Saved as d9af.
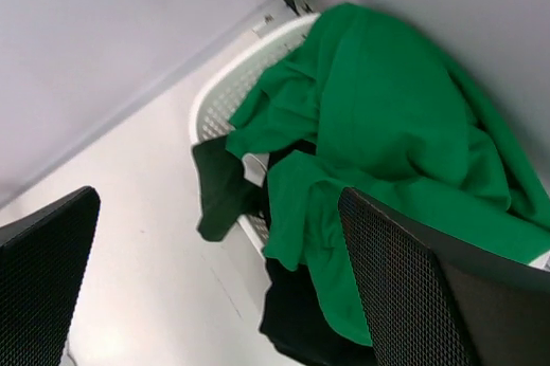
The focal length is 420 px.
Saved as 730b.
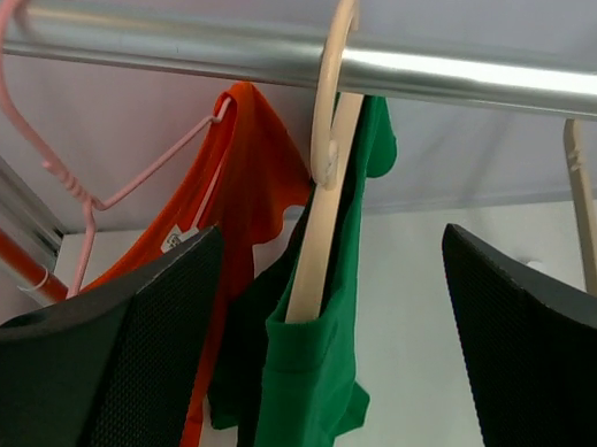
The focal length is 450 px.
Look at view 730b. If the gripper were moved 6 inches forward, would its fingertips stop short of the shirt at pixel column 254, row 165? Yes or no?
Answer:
yes
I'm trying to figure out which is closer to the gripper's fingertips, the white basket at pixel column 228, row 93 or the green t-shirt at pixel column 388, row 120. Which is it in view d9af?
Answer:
the green t-shirt
